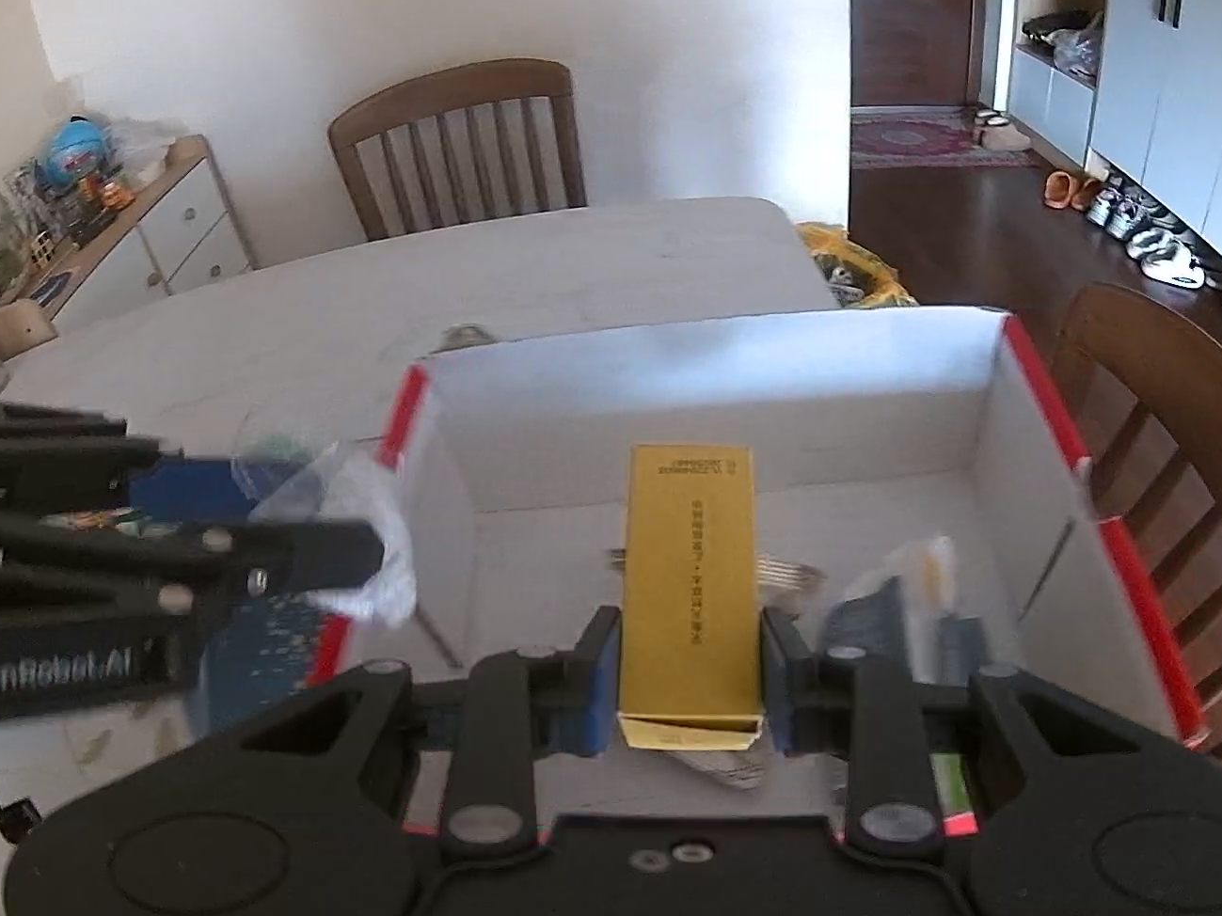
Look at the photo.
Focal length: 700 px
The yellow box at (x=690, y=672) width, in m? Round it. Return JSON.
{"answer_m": 0.03}
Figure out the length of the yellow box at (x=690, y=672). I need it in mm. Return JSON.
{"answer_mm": 66}
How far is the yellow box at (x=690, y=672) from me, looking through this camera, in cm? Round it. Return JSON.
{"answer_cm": 13}
